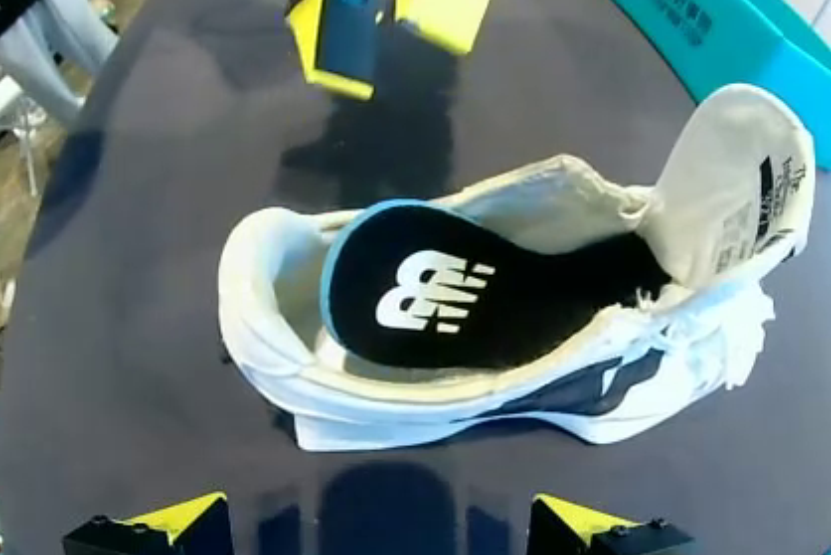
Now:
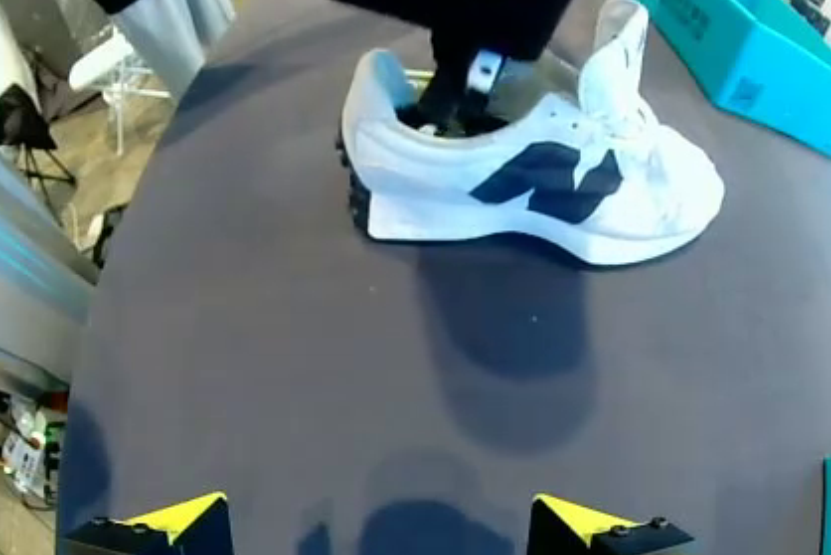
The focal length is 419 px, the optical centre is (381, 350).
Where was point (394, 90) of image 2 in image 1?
[303, 271]
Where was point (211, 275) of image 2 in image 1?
[111, 492]
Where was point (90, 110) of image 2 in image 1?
[2, 146]
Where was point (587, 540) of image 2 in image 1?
on the gripper
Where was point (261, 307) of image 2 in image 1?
hidden
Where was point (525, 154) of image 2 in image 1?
[545, 387]
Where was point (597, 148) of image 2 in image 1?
[643, 347]
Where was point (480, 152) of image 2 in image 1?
[469, 399]
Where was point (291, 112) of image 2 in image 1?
[170, 213]
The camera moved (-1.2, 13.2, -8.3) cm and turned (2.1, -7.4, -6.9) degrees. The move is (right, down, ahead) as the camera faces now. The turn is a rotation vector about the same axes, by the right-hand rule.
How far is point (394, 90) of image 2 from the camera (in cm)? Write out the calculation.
In image 1: (303, 271)
Lens distortion: too large to triangulate
Depth by eye ≈ 21.3 cm
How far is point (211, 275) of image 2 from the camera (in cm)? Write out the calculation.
In image 1: (111, 492)
Lens distortion: too large to triangulate
Depth by eye ≈ 30.1 cm
